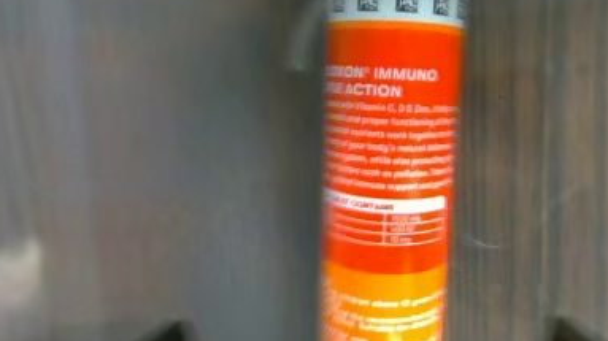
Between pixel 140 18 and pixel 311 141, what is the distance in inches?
2.42

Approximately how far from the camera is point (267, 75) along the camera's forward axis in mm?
143

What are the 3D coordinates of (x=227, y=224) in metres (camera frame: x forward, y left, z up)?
(0.154, 0.021, -0.016)

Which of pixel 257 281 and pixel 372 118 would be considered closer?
pixel 372 118

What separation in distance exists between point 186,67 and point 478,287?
0.101 m

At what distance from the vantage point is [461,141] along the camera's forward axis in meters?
0.127

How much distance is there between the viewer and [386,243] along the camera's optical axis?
10.3 cm

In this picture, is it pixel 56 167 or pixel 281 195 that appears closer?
pixel 281 195

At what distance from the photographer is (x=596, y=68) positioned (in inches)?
4.44

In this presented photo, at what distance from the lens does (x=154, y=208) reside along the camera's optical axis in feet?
0.532

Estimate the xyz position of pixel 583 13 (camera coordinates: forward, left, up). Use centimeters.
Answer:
(11.2, -6.5, 3.7)

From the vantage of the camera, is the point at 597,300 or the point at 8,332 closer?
the point at 597,300

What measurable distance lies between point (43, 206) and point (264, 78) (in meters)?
0.088

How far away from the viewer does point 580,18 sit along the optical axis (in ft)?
0.368

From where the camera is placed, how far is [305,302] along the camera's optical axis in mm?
150

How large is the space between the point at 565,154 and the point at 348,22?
63 mm

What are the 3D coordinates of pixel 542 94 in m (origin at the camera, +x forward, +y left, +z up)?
(0.118, -0.058, 0.018)

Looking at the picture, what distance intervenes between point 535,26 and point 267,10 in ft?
0.227

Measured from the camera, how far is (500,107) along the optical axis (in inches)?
4.80

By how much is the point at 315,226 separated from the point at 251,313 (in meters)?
0.034

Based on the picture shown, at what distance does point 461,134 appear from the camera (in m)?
0.126

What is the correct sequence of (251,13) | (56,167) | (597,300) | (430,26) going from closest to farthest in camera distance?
(430,26) → (597,300) → (251,13) → (56,167)

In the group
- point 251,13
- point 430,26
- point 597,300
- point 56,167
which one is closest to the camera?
point 430,26
